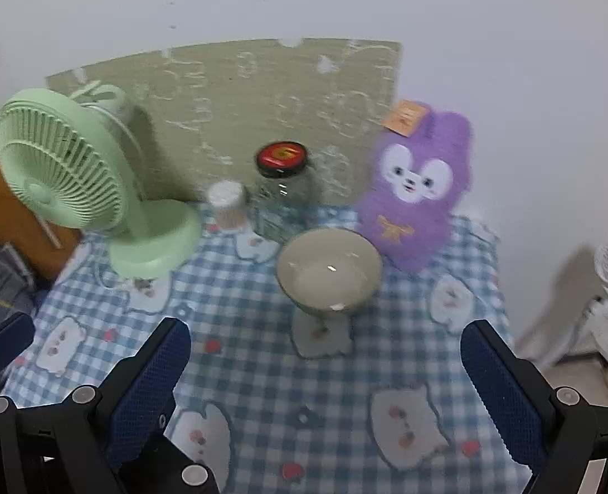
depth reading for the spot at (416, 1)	12.3 inches
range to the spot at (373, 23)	13.6 inches
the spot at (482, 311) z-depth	15.8 inches
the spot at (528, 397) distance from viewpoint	2.7 inches
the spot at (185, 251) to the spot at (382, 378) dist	13.3 inches
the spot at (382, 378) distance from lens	14.5 inches
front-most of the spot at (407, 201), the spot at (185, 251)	the spot at (407, 201)
